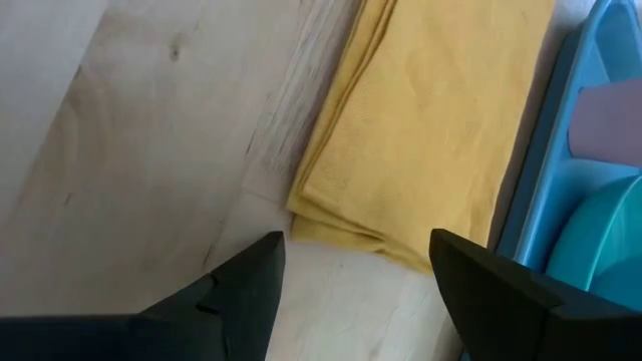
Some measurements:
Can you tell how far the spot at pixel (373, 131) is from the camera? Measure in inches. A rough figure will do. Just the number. 4
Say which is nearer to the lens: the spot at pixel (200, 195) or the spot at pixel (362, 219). spot at pixel (200, 195)
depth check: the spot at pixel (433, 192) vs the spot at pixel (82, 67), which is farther spot at pixel (433, 192)
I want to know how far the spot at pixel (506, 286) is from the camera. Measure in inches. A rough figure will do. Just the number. 3
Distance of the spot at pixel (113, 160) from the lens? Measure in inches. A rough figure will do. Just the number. 3
